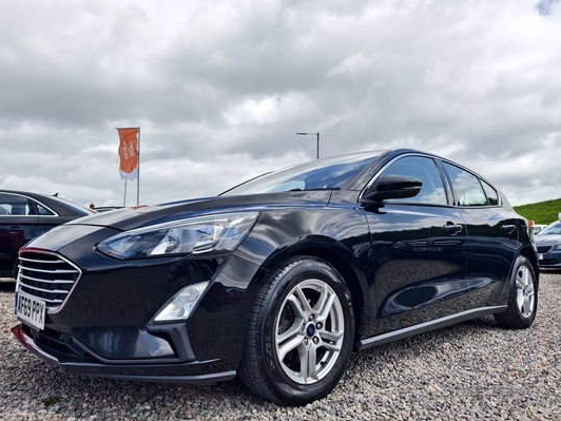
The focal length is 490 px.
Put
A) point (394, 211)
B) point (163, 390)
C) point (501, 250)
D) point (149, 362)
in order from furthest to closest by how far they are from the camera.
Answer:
1. point (501, 250)
2. point (394, 211)
3. point (163, 390)
4. point (149, 362)

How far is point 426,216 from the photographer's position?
10.9ft

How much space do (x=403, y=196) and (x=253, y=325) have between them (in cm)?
124

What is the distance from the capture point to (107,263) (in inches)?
83.7

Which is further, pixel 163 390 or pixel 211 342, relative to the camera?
pixel 163 390

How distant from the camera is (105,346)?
2.10m

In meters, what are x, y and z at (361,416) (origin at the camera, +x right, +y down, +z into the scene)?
(0.38, 0.96, 2.29)

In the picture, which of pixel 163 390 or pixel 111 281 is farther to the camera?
pixel 163 390

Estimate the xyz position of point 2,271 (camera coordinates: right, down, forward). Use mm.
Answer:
(-3504, 772, 6095)

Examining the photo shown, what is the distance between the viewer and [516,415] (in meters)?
2.36

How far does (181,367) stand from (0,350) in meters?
1.97

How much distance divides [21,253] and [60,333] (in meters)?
0.65

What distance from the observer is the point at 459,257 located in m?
3.54

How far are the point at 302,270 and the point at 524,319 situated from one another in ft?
9.62

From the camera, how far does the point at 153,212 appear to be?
2381 mm

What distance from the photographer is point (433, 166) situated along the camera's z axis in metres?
3.84

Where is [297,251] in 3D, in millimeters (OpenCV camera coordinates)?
(87, 207, 2454)

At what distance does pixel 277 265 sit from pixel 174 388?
907 millimetres

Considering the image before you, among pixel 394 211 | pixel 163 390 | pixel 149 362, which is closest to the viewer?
pixel 149 362

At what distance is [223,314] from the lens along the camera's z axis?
212 centimetres

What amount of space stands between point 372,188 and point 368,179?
8 cm

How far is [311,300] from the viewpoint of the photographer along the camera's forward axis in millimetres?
2523
